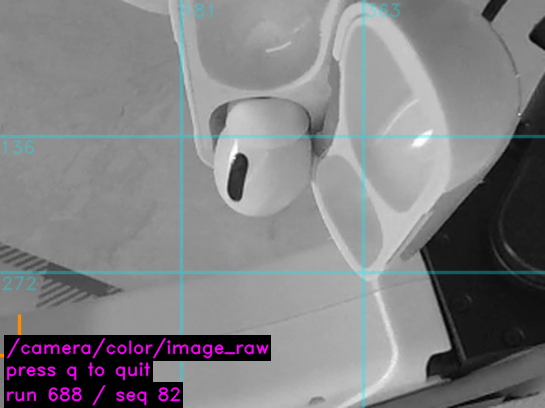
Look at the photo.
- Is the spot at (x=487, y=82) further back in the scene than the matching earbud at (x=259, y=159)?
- no
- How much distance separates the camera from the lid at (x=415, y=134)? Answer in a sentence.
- In camera coordinates, the lid at (x=415, y=134) has a depth of 0.074 metres.
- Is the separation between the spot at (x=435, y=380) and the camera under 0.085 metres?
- no
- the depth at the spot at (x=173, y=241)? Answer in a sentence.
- The spot at (x=173, y=241) sits 0.701 metres from the camera.
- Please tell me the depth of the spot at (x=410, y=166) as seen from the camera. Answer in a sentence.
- Measured from the camera, the spot at (x=410, y=166) is 0.077 metres away.
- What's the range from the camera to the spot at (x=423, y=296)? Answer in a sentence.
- From where the picture was taken, the spot at (x=423, y=296) is about 0.196 metres away.
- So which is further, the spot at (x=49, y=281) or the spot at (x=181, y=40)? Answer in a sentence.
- Looking at the spot at (x=49, y=281) and the spot at (x=181, y=40), the one further back is the spot at (x=49, y=281).
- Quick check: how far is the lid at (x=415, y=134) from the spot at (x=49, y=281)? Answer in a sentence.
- Measured point to point, the lid at (x=415, y=134) and the spot at (x=49, y=281) are 0.834 metres apart.
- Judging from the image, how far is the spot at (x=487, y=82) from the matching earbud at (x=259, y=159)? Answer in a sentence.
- A straight line from the spot at (x=487, y=82) to the matching earbud at (x=259, y=159) would be 0.039 metres long.
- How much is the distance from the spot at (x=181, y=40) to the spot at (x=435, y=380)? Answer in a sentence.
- Measured in 3D, the distance from the spot at (x=181, y=40) to the spot at (x=435, y=380) is 0.155 metres.
